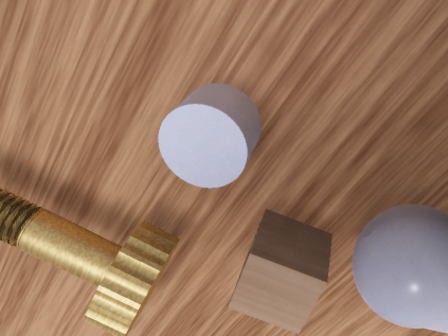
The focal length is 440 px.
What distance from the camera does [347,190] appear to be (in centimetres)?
17.7

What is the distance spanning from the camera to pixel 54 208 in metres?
0.225

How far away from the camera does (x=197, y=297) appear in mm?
229

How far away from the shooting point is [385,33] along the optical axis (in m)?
0.146

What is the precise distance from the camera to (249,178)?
187mm

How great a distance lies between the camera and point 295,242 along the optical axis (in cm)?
17.8

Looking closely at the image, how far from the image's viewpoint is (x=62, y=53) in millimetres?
185
